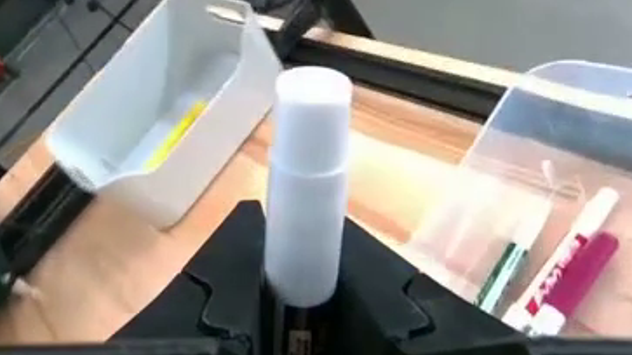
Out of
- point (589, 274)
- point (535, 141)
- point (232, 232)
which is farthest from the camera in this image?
point (535, 141)

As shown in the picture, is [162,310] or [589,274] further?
[589,274]

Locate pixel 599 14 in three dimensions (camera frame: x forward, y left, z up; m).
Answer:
(1.495, -0.708, 0.414)

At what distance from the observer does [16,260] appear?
511 millimetres

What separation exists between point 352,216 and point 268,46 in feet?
0.549

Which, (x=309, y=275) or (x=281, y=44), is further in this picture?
(x=281, y=44)

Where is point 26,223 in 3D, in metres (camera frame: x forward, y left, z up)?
(0.539, 0.291, -0.048)

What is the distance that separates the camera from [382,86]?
436 mm

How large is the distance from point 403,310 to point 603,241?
0.870 feet

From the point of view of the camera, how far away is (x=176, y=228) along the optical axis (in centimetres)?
46.1

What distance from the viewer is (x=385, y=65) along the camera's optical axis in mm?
435

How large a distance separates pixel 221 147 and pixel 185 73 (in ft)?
0.451

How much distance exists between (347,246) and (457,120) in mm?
325

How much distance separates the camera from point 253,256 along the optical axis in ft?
0.264

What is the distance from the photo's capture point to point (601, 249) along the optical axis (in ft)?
0.978

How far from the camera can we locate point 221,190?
0.460 metres

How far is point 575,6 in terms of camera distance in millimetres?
1545

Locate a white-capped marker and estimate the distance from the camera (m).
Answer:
(302, 204), 0.072 m
